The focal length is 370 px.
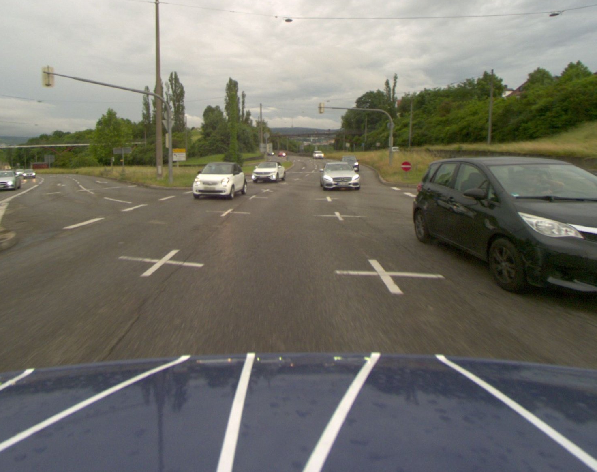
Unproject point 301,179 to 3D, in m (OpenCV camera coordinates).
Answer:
(0.01, -4.84, 31.00)

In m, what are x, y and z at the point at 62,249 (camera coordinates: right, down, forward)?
(-4.77, 0.28, 7.01)

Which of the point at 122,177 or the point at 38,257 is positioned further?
the point at 122,177

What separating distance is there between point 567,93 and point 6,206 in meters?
54.3

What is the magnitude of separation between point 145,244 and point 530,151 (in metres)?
41.6

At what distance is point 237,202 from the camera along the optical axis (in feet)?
48.9

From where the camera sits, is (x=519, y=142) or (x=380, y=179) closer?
(x=380, y=179)

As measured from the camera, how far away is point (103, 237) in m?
8.03

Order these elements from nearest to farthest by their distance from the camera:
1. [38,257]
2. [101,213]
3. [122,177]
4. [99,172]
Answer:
[38,257] < [101,213] < [122,177] < [99,172]

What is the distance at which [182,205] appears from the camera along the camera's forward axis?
1337 centimetres

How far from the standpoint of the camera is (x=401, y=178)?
80.2ft

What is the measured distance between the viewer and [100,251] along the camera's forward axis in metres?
6.84

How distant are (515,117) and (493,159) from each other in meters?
9.76

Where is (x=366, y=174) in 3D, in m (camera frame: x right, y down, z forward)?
(5.97, -5.75, 34.44)

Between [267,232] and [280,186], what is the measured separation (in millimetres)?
15145

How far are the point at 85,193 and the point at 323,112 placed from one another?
2194 cm

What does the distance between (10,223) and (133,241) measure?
17.3 ft

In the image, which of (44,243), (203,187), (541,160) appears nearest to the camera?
(44,243)

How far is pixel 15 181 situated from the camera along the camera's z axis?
2328cm

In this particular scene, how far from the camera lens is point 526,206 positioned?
17.9 ft

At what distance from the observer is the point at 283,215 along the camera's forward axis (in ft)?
37.2

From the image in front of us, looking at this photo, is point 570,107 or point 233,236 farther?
point 570,107

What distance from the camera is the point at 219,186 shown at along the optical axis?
14398mm
